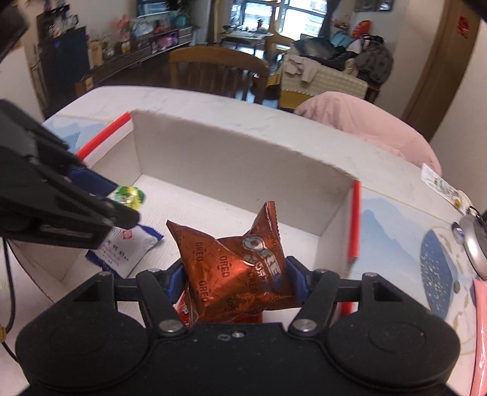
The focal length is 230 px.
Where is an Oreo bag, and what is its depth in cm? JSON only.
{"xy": [237, 268], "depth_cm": 10.9}
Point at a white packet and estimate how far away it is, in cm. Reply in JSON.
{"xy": [125, 247], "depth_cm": 22.5}
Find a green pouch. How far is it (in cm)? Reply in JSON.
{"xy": [129, 195], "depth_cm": 17.8}
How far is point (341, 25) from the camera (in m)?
2.828
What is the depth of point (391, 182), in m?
0.385
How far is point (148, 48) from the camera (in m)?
2.444
